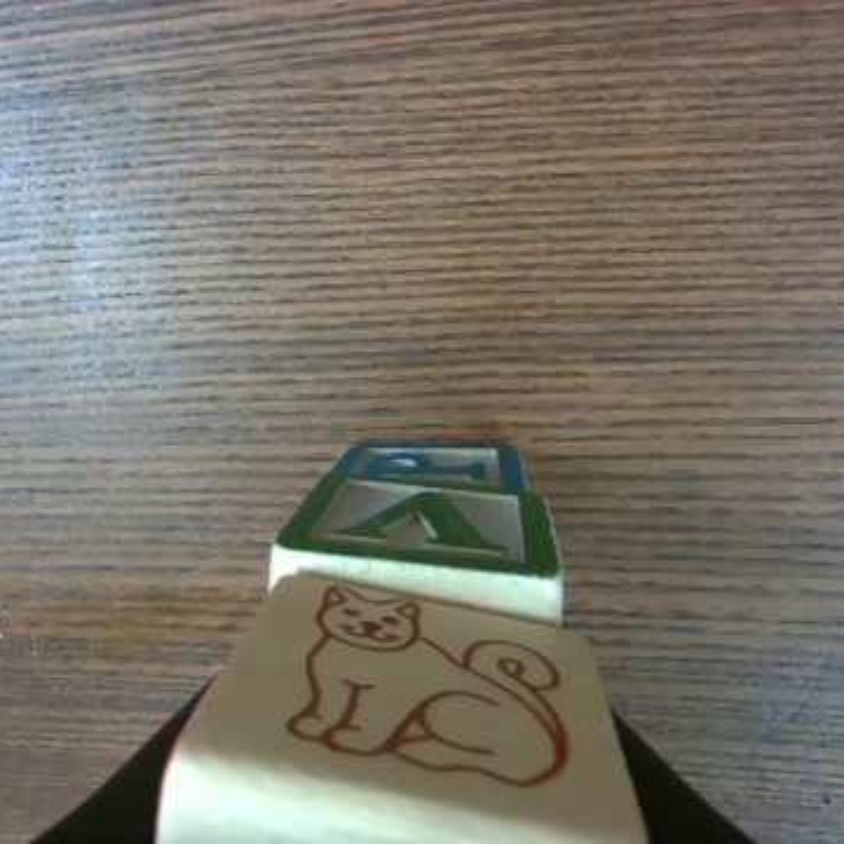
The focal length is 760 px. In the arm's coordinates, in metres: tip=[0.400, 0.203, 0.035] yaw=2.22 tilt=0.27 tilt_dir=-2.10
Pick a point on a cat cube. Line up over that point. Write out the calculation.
Cat cube: at (404, 690)
Going straight down, the gripper lands at: (423, 568)
Error right in the picture ≈ 0.003 m
Error up in the picture ≈ 0.016 m (as if seen from straight overhead; perspective puts the point's pixel below the landing spot)
Picture right, in the arm's axes = (cos(yaw), sin(yaw)) = (cos(2.22), sin(2.22)) = (-0.605, 0.797)
Picture up, in the arm's axes = (-sin(yaw), cos(yaw)) = (-0.797, -0.605)
Move = error right × picture right + error up × picture up = 0.003 × (-0.605, 0.797) + 0.016 × (-0.797, -0.605) = (-0.015, -0.007) m
Target = tip + move = (0.400, 0.203) + (-0.015, -0.007) = (0.385, 0.196) m
Length of the move = √((-0.015)² + (-0.007)²) = 0.017 m
Lined up before the move (within 0.02 m)? 0.017 < 0.02, so yes
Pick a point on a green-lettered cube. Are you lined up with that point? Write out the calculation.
Green-lettered cube: at (418, 521)
Going straight down, the gripper lands at: (423, 568)
Error right in the picture ≈ 0.003 m
Error up in the picture ≈ 0.022 m
Picture right, in the arm's axes = (cos(yaw), sin(yaw)) = (cos(2.22), sin(2.22)) = (-0.605, 0.797)
Picture up, in the arm's axes = (-sin(yaw), cos(yaw)) = (-0.797, -0.605)
Move = error right × picture right + error up × picture up = 0.003 × (-0.605, 0.797) + 0.022 × (-0.797, -0.605) = (-0.019, -0.011) m
Target = tip + move = (0.400, 0.203) + (-0.019, -0.011) = (0.381, 0.192) m
Length of the move = √((-0.019)² + (-0.011)²) = 0.022 m
Lined up (within 0.02 m)? 0.022 ≥ 0.02, so no
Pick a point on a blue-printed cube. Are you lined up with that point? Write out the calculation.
Blue-printed cube: at (434, 460)
Going straight down, the gripper lands at: (423, 568)
Error right in the picture ≈ 0.003 m
Error up in the picture ≈ 0.023 m
Picture right, in the arm's axes = (cos(yaw), sin(yaw)) = (cos(2.22), sin(2.22)) = (-0.605, 0.797)
Picture up, in the arm's axes = (-sin(yaw), cos(yaw)) = (-0.797, -0.605)
Move = error right × picture right + error up × picture up = 0.003 × (-0.605, 0.797) + 0.023 × (-0.797, -0.605) = (-0.020, -0.012) m
Target = tip + move = (0.400, 0.203) + (-0.020, -0.012) = (0.380, 0.191) m
Length of the move = √((-0.020)² + (-0.012)²) = 0.023 m
Lined up (within 0.02 m)? 0.023 ≥ 0.02, so no
